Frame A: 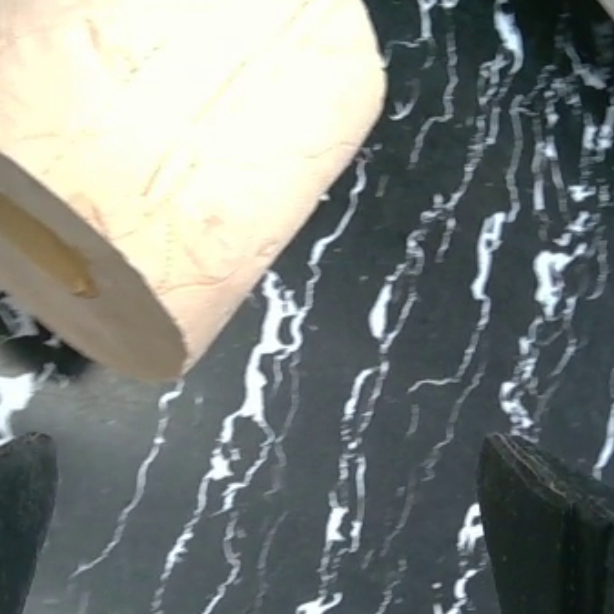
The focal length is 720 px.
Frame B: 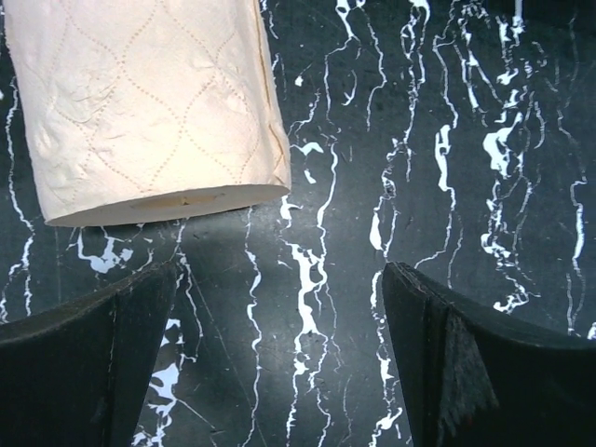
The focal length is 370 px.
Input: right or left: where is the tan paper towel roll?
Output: Left
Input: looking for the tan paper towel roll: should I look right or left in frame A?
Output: Left
